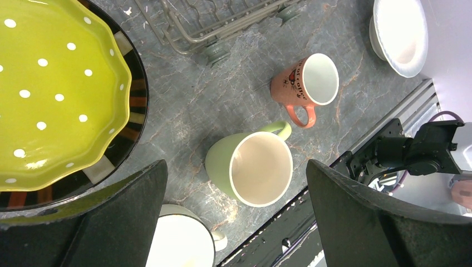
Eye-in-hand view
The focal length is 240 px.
Horizontal centring check: should the plate at (66, 74) move left or right, with the camera held still?
right
which way does the light-green mug need to move to get to the plate at (66, 74)? left or right?
left
Tell me whether the light-green mug needs to go down or up in the image to reach the plate at (66, 74).
up
